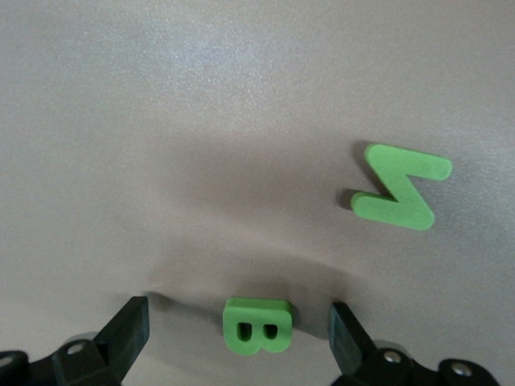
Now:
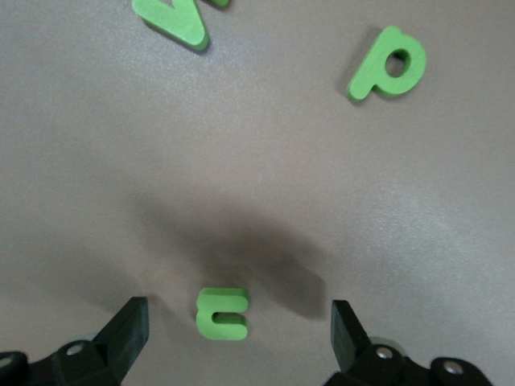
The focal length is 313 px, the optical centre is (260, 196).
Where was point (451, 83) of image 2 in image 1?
out of view
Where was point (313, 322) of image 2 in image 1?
out of view
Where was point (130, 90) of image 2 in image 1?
[354, 276]
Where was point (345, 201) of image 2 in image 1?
out of view
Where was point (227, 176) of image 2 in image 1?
[467, 331]
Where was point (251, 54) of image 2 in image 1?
[475, 213]
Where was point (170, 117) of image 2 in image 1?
[399, 290]
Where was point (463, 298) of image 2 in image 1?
out of view
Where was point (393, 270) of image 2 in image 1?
out of view
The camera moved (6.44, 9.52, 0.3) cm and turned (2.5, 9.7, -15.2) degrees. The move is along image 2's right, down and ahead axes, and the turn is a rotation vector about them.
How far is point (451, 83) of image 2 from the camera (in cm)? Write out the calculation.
In image 1: out of view, so can't triangulate
Depth by eye ~ 14.0 cm
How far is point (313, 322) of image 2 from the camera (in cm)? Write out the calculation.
In image 1: out of view, so can't triangulate
Depth by eye ~ 15.8 cm
